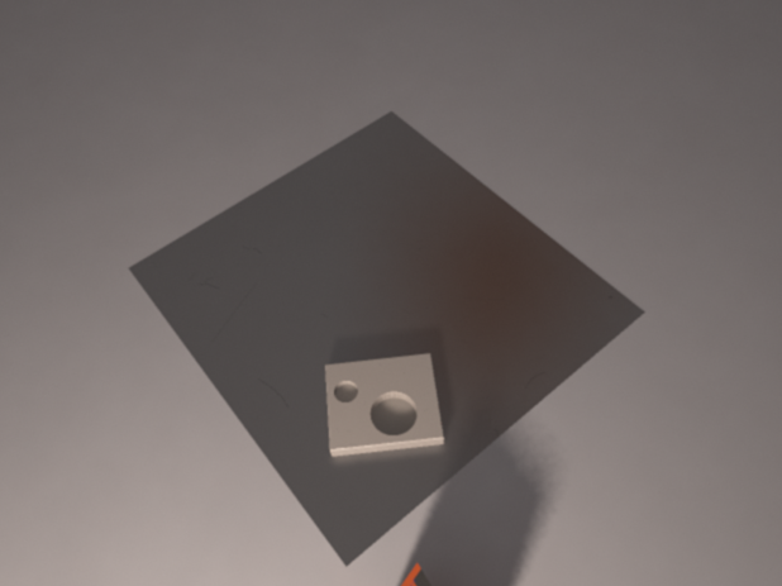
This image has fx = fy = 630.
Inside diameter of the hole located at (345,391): 2 centimetres
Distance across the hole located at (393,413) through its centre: 3 centimetres
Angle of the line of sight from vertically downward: 33°
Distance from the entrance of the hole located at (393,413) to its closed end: 1 centimetre
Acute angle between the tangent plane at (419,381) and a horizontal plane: 0°
